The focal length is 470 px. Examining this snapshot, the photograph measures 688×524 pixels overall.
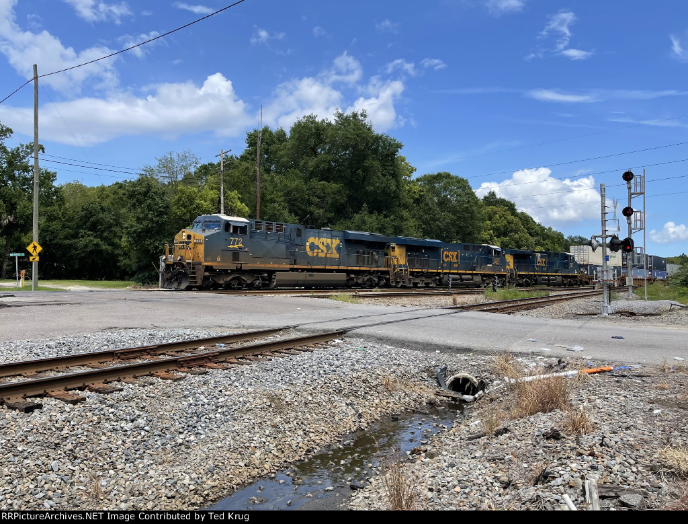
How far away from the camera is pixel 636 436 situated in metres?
4.18

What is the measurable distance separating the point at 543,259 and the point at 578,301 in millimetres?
20860

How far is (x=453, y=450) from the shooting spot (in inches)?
195

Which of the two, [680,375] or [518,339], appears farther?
[518,339]

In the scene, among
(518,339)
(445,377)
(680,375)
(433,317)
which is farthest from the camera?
(433,317)

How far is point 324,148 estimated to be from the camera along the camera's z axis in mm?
51375

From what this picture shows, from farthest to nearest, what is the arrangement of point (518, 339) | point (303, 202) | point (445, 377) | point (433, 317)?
point (303, 202), point (433, 317), point (518, 339), point (445, 377)

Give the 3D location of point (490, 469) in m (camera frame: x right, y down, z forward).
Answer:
(1.26, 1.78, 4.07)

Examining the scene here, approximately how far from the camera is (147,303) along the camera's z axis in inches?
648

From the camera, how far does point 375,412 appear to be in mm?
6742

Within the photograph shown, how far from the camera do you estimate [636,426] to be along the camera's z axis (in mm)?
4488

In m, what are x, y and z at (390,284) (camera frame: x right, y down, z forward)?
(3.11, 1.52, 31.64)

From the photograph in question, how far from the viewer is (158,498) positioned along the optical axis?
392 centimetres

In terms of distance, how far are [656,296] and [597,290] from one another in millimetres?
11380

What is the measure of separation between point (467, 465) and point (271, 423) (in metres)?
2.37

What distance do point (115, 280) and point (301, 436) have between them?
5347 cm

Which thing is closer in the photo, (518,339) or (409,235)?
(518,339)

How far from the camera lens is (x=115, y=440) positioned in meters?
4.58

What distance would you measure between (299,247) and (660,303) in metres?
16.6

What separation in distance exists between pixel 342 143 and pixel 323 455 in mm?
46328

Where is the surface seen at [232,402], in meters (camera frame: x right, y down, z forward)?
(-1.36, 1.72, 5.81)

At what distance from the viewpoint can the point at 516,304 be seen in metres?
20.2
